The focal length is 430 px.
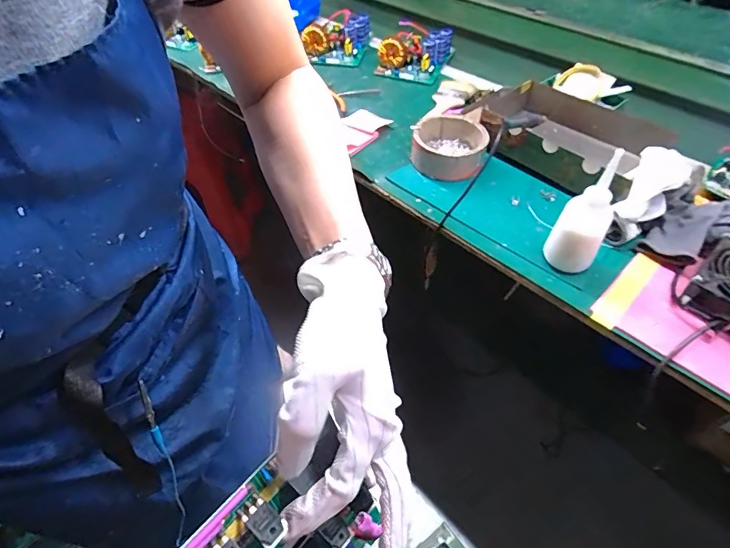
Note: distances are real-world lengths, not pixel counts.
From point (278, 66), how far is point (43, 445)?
0.34 m

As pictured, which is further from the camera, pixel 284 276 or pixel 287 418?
pixel 284 276

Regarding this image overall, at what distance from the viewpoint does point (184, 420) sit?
1.551 feet

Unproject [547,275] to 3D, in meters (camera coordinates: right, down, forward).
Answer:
(0.253, 0.002, 0.590)

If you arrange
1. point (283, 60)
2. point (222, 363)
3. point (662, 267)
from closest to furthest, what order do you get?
point (283, 60) < point (222, 363) < point (662, 267)

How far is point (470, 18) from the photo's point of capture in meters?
1.39

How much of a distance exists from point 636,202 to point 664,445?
0.99m

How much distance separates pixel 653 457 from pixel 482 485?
22.78 inches

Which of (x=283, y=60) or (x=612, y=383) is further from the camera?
(x=612, y=383)

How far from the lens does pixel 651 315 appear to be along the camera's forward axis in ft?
1.77

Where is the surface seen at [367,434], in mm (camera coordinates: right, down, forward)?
(1, 87, 232)

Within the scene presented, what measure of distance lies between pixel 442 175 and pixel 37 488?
2.089 feet

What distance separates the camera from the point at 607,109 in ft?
2.37

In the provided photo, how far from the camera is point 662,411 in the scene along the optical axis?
1.26m

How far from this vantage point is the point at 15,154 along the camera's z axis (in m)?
0.17

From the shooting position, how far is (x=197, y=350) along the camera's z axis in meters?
0.46

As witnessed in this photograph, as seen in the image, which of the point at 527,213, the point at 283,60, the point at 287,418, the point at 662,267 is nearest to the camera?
the point at 287,418

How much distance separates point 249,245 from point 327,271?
0.57 m

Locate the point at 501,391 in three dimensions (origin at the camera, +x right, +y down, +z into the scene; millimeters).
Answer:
(338, 290, 1050)

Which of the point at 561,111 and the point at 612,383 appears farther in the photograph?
the point at 612,383

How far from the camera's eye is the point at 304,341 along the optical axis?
0.22m

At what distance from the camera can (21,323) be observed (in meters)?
0.21

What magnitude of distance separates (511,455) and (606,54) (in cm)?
108.6
